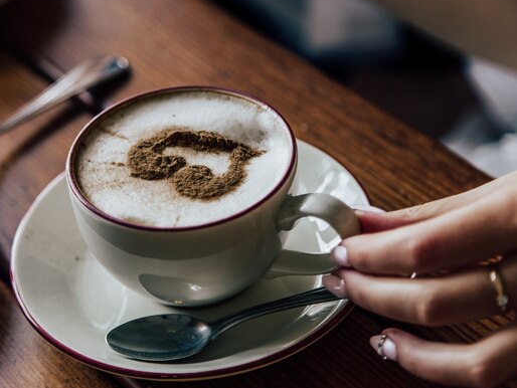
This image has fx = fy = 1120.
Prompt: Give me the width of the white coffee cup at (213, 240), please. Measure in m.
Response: Looks like 0.089 m.

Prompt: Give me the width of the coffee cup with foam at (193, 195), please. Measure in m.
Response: Looks like 0.092 m.

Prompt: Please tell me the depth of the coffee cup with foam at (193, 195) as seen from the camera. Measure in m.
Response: Its depth is about 0.466 m.

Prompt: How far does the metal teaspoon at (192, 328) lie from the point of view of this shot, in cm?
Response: That's 47.6 cm.

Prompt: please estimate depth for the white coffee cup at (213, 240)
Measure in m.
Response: It's 0.448 m away.

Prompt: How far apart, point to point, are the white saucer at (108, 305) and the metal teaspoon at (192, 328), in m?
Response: Looks like 0.045 m.

